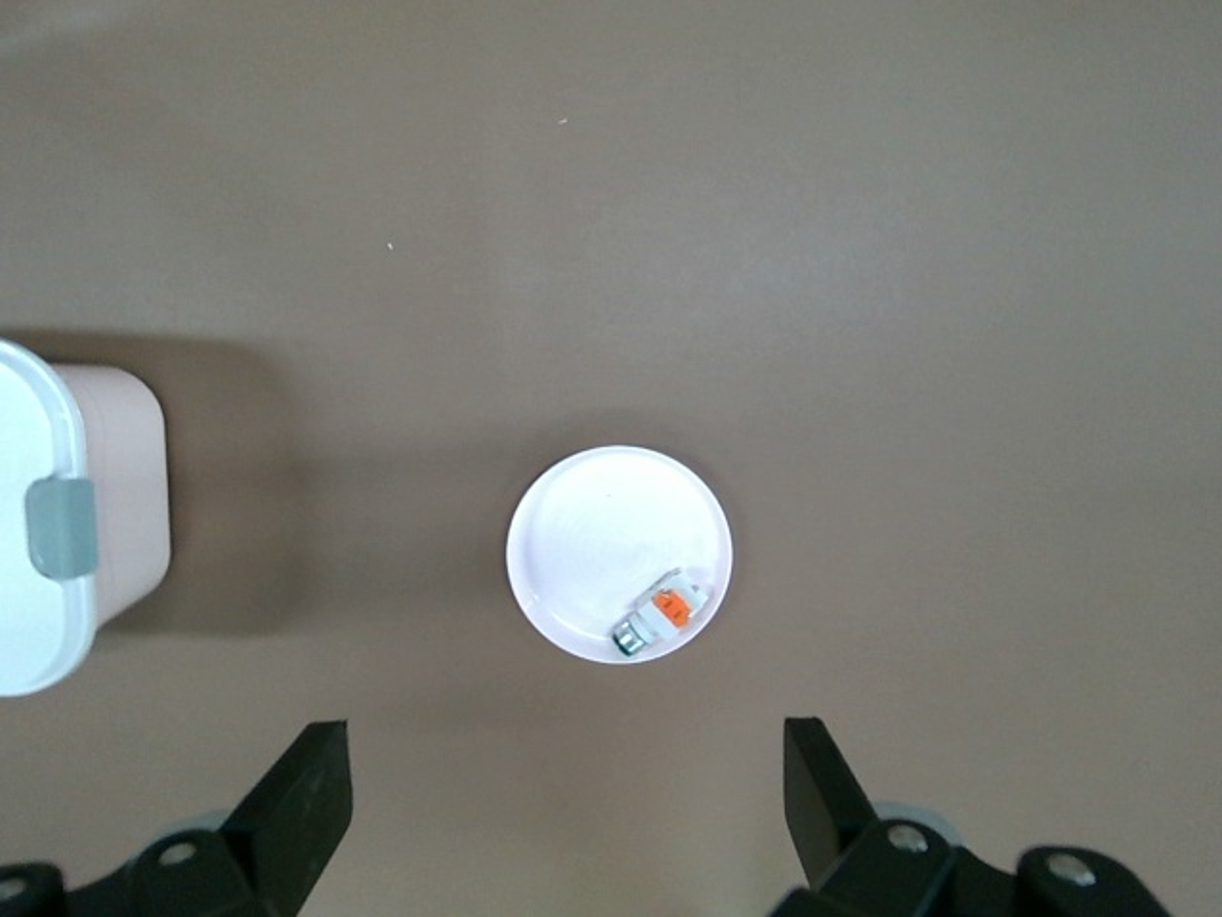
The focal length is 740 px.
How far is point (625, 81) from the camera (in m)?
0.56
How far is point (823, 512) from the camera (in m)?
0.62
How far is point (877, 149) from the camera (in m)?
0.57
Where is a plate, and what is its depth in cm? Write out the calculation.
Location: (613, 516)
Edge pixels: (541, 476), (697, 633)
Size in the image = √((697 − 541)² + (633 − 476)²) = 221 px
Actual size ≈ 18.3 cm
Depth = focal length × actual size / size in the image = 740 × 18.3 / 221 = 61.3 cm
